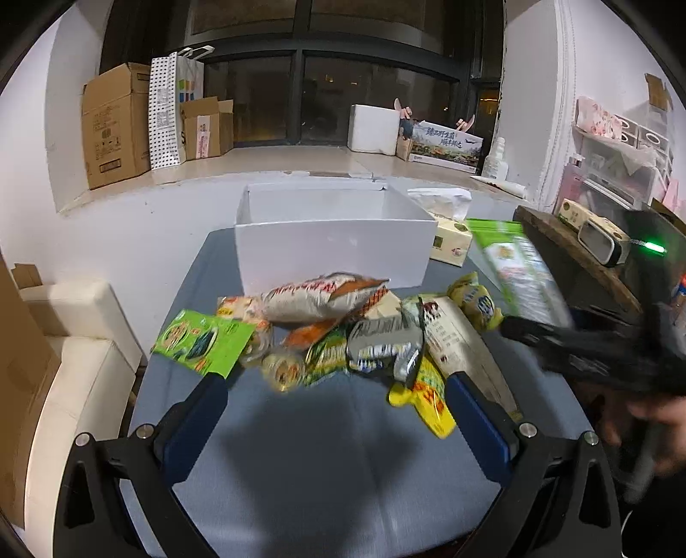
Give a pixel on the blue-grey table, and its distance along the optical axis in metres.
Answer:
(325,450), 0.215 metres

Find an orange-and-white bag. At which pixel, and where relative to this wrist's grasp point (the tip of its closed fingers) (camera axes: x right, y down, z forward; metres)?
(322,295), offset (-0.014, -0.036, 0.103)

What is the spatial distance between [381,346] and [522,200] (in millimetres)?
760

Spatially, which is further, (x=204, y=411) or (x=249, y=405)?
(x=249, y=405)

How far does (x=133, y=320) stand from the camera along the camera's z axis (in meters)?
0.673

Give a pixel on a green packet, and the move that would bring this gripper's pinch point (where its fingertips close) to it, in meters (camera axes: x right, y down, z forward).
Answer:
(201, 338), offset (-0.152, 0.011, 0.132)

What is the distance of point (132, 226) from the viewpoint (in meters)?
0.496

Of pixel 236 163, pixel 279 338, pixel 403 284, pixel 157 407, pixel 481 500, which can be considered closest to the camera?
pixel 481 500

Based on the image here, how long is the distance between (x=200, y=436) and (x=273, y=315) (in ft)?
0.719

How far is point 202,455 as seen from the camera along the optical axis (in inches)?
7.53

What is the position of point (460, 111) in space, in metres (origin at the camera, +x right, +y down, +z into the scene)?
(0.548, -0.831, 0.873)

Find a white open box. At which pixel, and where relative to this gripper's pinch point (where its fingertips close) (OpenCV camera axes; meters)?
[335, 253], offset (-0.004, -0.093, 0.224)

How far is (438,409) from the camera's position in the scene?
9.34 inches

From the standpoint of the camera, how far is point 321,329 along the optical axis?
0.279 meters

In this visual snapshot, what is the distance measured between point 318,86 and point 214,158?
0.518 metres

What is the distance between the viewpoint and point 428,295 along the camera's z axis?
0.293 meters

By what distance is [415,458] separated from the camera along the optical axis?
0.689 ft

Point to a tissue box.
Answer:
[450, 244]

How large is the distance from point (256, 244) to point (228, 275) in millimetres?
131

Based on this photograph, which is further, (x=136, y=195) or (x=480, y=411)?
(x=136, y=195)

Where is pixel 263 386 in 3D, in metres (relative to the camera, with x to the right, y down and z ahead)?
(-0.079, 0.095, 0.264)

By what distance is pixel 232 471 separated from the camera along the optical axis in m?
0.185

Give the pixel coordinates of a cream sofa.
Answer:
(77,343)
